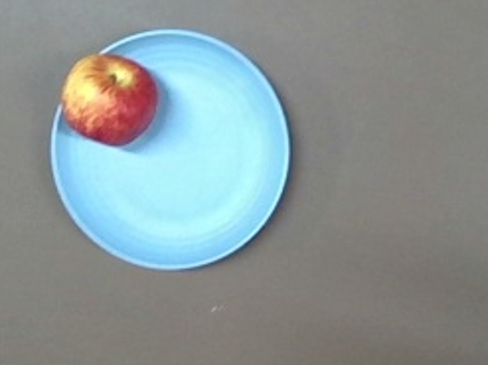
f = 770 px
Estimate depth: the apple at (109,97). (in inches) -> Around 23.0 inches
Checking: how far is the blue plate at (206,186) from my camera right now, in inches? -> Around 26.1 inches
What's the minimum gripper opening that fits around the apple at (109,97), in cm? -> Around 7.4 centimeters
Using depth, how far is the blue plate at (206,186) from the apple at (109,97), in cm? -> Around 12.3 centimeters
